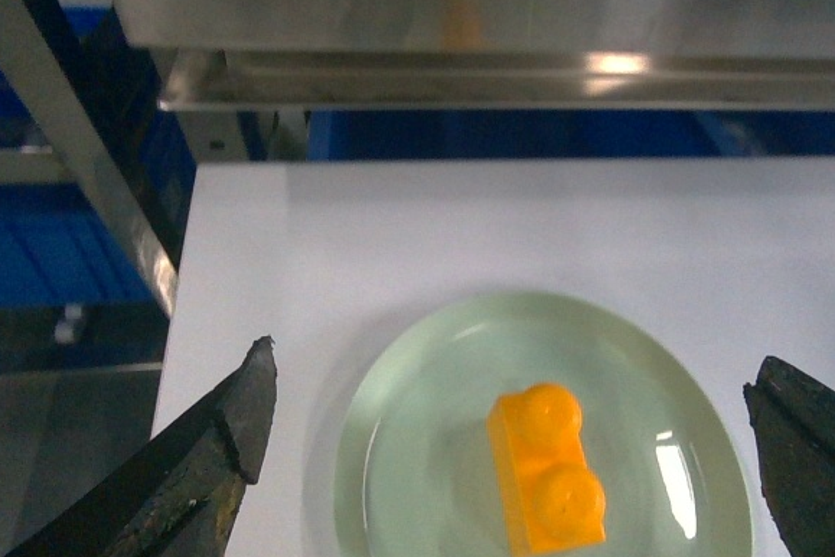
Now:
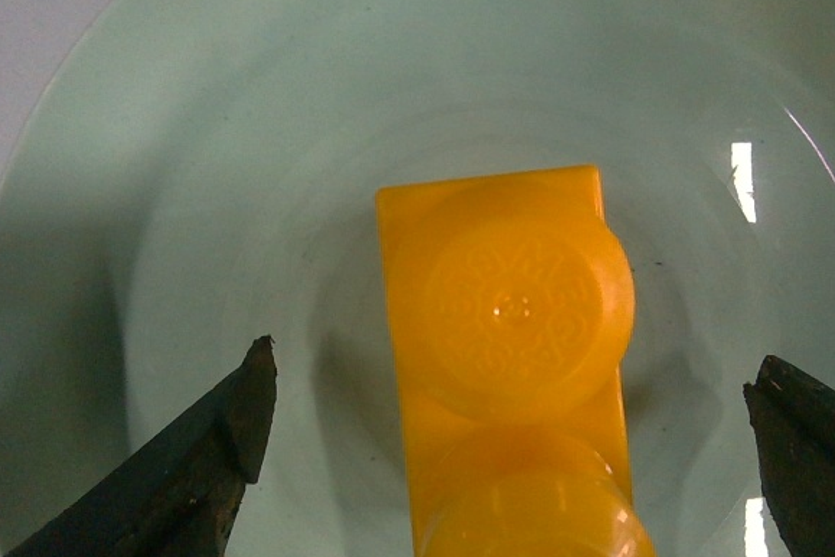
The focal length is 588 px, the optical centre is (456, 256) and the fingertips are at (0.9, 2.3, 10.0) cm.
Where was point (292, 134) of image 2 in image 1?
[447, 386]
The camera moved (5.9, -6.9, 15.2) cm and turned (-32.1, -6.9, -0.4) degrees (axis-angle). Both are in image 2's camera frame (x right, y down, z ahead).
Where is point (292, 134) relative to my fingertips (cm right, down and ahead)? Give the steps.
In image 1: (447, 386)
Lens distortion: small
Corrected for the turn = (447, 386) rotated by (32.1, 6.9, 0.4) degrees = (521, 46)
Disparity in x = 521 - 292 = 229 px
Pixels from centre = 521 - 456 = 65 px
Depth = (focal length * move right - pixels from centre * move ahead) / disparity = (588 * 5.9 - 65 * 15.2) / 229 = (3469.2 - 988) / 229 = 2481.2 / 229 = 10.8 cm
Right of the camera = (x - centre x) * depth / focal length = (292 - 456) * 10.8 / 588 = -3.0 cm
Down from the camera = (y - centre y) * depth / focal length = (134 - 256) * 10.8 / 588 = -2.2 cm
Offset = (right, down, depth) - fingertips = (-3.0, -2.2, 10.8) - (0.9, 2.3, 10.0) = (-3.9, -4.5, 0.8) cm
Would closing now pinch that exact spot? no
